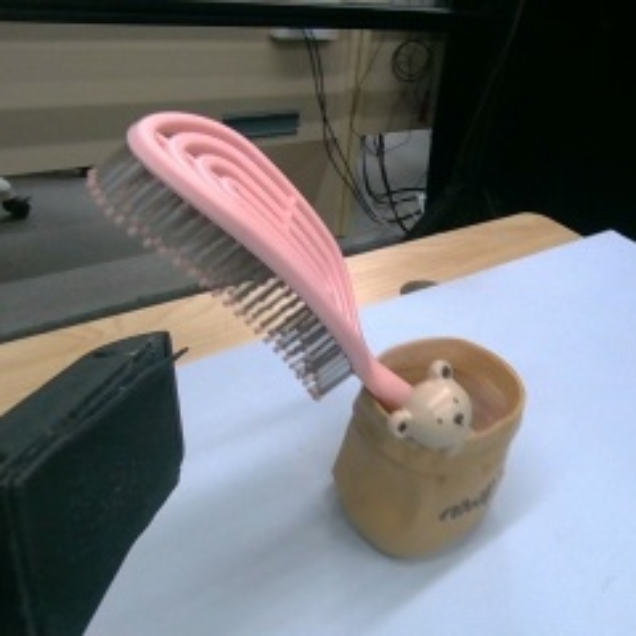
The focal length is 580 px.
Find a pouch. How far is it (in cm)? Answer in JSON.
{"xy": [425, 504], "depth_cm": 24.9}
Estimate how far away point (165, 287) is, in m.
1.48
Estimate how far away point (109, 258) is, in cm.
154.9
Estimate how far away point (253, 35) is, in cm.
134.2
